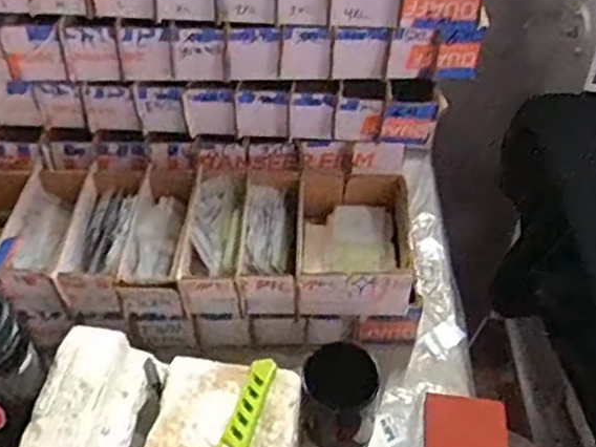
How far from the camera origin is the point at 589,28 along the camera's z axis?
1.002m

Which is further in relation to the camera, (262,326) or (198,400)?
(262,326)

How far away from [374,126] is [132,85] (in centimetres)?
29.8

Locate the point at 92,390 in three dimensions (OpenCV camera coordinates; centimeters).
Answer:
(-19.0, 15.4, 65.0)

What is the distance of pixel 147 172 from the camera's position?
0.835 meters

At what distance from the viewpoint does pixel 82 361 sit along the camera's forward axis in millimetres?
666

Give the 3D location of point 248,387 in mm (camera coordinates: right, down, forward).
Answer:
(-48, 160, 676)

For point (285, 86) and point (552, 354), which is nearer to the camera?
point (285, 86)

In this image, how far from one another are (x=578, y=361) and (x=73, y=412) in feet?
3.102

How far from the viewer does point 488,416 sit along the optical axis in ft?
2.539

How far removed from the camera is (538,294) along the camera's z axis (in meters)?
1.213

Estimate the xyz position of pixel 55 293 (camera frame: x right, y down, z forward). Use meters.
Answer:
(-0.260, 0.074, 0.750)

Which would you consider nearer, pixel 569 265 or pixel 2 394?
pixel 2 394

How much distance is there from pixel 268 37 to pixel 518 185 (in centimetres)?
54.7

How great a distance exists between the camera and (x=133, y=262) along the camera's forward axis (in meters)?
0.756

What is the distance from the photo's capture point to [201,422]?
0.663 m

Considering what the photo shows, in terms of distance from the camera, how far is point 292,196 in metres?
0.810

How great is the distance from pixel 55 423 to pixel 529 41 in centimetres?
90.8

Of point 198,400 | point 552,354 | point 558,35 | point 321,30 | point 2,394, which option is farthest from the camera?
point 552,354

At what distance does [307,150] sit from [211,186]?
0.452 ft

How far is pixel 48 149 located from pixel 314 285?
39.7 cm

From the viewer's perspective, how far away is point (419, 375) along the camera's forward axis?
813 millimetres

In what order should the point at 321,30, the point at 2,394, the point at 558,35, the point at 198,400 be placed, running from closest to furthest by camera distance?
the point at 2,394, the point at 198,400, the point at 321,30, the point at 558,35
